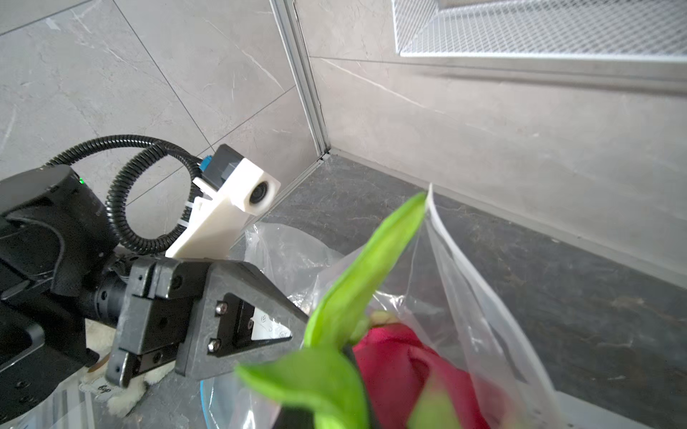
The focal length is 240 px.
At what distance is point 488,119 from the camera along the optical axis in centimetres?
37.8

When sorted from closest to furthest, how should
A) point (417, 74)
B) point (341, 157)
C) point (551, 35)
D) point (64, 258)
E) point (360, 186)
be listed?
point (64, 258)
point (551, 35)
point (417, 74)
point (360, 186)
point (341, 157)

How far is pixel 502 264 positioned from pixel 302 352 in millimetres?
423

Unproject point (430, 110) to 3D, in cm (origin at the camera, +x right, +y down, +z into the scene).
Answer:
(18.2, -17.9, 43.9)

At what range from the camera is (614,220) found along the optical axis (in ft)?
1.137

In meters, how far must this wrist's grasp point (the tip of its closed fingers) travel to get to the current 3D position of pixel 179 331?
0.110

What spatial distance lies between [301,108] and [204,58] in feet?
0.830

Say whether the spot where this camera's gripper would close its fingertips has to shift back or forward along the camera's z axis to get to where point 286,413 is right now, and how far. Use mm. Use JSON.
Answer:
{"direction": "back", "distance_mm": 34}

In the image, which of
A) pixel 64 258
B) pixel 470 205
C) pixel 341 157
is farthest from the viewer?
pixel 341 157

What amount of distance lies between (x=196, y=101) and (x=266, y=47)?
19.2 cm

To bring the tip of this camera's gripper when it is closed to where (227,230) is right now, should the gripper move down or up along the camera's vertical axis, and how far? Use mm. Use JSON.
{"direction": "up", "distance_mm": 41}

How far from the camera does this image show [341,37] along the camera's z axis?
478 mm

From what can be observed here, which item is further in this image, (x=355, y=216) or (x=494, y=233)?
(x=355, y=216)

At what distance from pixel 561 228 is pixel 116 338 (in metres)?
0.578

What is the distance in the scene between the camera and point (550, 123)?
1.073ft

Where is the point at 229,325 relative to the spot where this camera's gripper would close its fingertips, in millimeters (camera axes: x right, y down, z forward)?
(-67, 17, 63)

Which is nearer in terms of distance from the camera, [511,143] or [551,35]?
[551,35]

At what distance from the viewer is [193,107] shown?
0.483 m

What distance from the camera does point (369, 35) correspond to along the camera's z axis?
0.433 m

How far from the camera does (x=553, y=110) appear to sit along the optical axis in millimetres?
317

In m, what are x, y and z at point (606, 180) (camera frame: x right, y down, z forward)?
(0.373, -0.044, 0.324)

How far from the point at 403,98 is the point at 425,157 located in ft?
0.408

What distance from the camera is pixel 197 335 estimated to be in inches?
5.76

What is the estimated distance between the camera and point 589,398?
0.278 m

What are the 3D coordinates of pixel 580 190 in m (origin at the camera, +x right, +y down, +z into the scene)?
(0.366, -0.033, 0.352)

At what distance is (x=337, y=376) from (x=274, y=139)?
627mm
